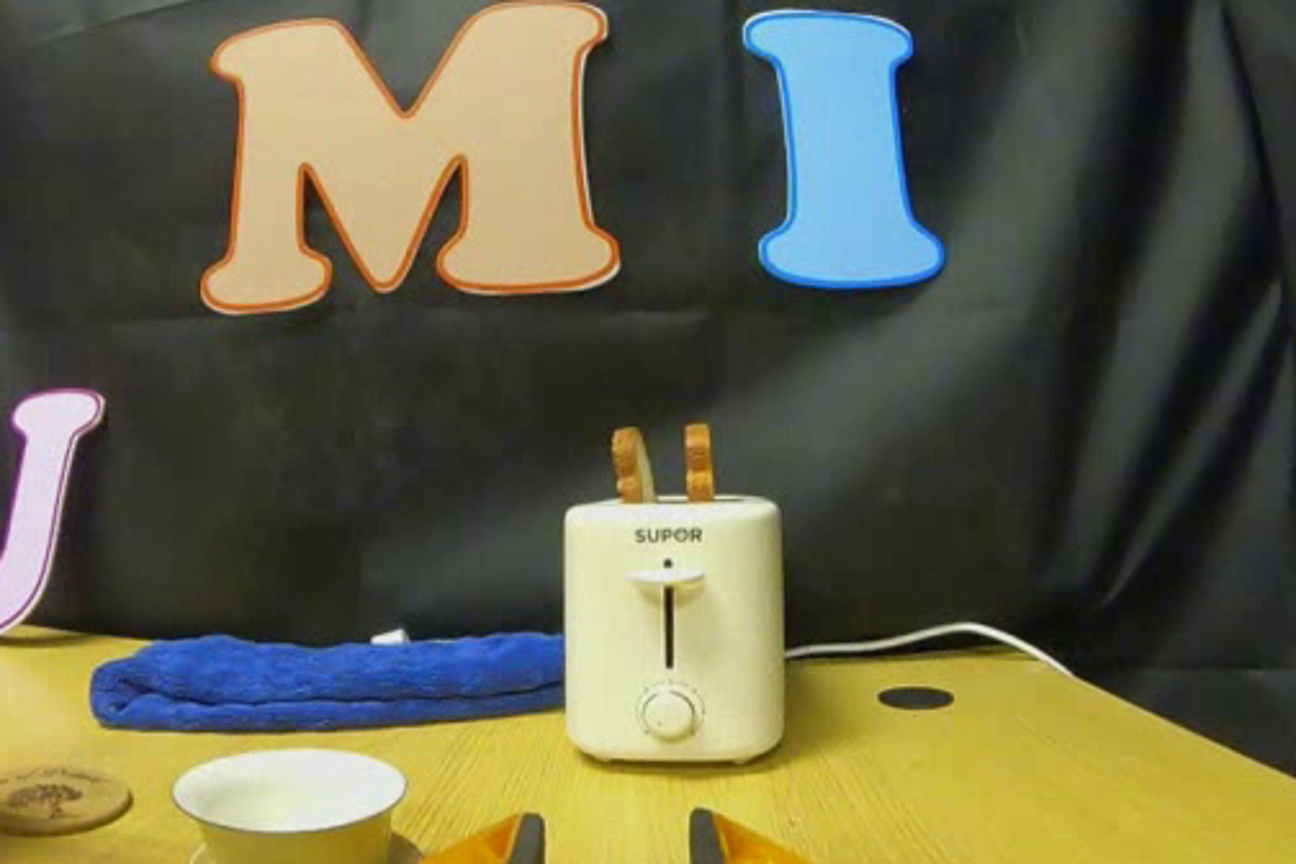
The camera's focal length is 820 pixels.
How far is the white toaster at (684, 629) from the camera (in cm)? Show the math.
True size ≈ 12.7 cm
Endpoints: (564, 633), (782, 627)
Apparent size = √((782 - 564)² + (633 - 627)²) = 218 px
Distance = focal length · true size / apparent size = 820 · 12.7 / 218 = 47.8 cm
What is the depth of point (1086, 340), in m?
0.633
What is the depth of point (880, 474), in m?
0.673
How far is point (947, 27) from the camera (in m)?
0.687
